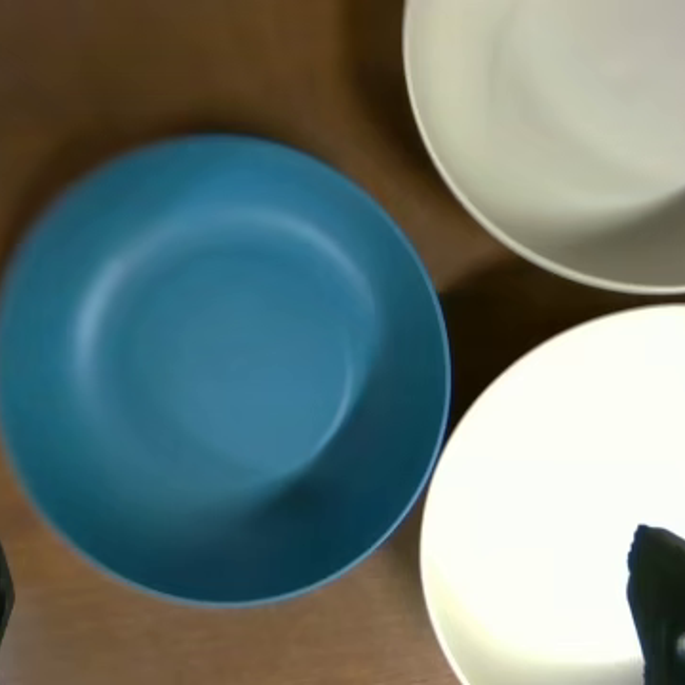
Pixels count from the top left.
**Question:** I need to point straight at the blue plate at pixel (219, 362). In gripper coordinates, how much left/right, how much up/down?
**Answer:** left 4.4 centimetres / down 6.8 centimetres

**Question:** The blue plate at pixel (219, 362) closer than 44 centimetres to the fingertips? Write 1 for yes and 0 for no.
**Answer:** 1

